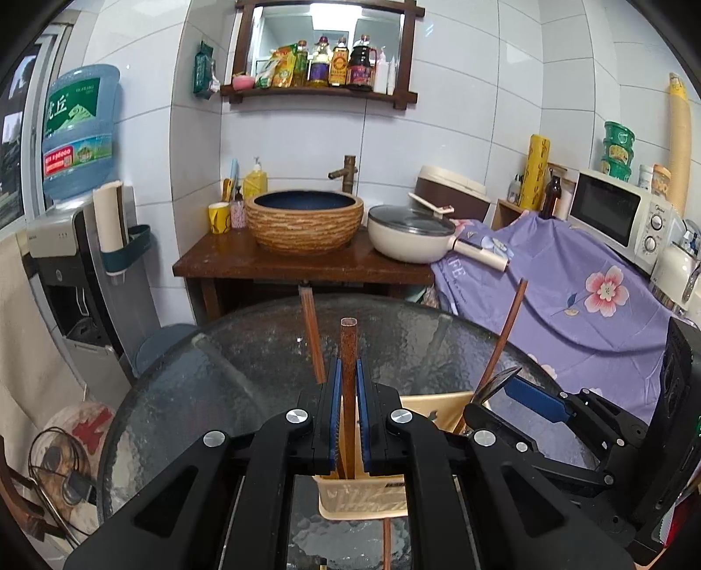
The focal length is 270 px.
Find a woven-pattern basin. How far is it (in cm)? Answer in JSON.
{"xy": [304, 221], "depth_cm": 69.2}
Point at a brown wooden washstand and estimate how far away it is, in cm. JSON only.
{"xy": [306, 265], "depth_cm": 73.8}
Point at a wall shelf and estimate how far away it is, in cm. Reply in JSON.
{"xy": [319, 89], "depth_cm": 76.0}
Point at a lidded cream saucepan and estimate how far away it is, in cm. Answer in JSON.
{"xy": [409, 234], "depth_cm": 71.9}
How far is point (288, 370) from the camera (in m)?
0.414
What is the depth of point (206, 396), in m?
0.342
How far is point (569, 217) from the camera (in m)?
0.766
